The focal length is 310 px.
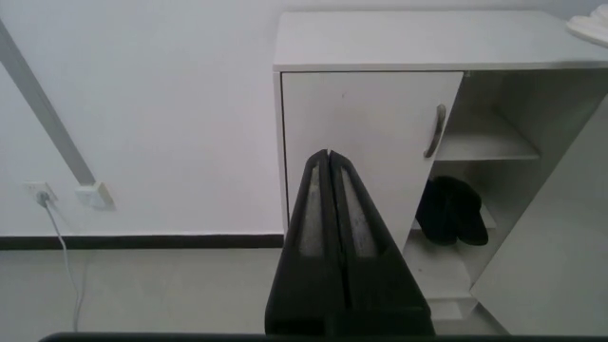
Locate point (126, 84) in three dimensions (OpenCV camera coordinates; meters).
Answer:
(-0.386, -0.199, 0.682)

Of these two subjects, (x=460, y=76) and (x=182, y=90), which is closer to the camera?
(x=460, y=76)

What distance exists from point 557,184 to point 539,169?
0.055 m

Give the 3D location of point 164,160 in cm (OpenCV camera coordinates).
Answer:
(-36.2, -3.8, 81.9)

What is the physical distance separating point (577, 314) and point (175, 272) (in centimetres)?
101.4

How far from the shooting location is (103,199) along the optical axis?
0.882 meters

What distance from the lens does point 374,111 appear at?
42.9 cm

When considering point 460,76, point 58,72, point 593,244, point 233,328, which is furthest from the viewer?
point 233,328

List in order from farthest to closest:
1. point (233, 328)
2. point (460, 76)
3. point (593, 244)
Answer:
point (233, 328)
point (593, 244)
point (460, 76)

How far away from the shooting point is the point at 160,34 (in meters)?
0.617

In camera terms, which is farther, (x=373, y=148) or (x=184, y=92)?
(x=184, y=92)

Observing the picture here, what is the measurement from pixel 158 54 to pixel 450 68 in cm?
55.8

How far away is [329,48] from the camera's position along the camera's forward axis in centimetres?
42.3

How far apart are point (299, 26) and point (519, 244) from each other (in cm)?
61.3

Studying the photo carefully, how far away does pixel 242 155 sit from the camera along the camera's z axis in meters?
0.812

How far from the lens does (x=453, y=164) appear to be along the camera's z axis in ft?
2.774

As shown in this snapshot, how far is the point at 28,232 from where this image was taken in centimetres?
100.9

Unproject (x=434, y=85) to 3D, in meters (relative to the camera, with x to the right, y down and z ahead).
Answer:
(0.174, -0.117, 0.409)

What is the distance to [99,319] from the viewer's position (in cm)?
90.2

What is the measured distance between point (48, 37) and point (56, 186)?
0.449 m

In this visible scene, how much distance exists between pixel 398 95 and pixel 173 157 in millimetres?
616

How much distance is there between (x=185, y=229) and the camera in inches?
39.43
